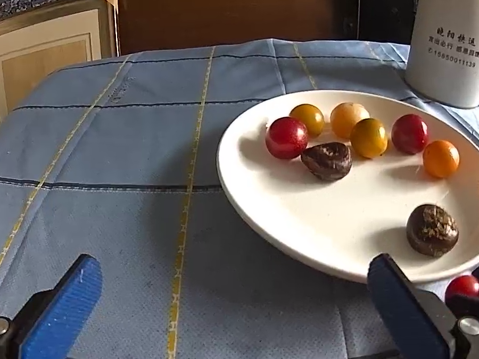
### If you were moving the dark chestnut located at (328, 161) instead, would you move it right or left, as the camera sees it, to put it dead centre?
left

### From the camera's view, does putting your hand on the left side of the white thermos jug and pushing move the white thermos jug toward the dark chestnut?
no

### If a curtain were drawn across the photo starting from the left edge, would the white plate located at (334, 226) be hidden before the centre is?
no

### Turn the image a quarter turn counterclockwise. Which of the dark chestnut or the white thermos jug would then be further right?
the dark chestnut

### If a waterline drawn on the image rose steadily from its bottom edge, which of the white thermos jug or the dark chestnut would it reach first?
the dark chestnut

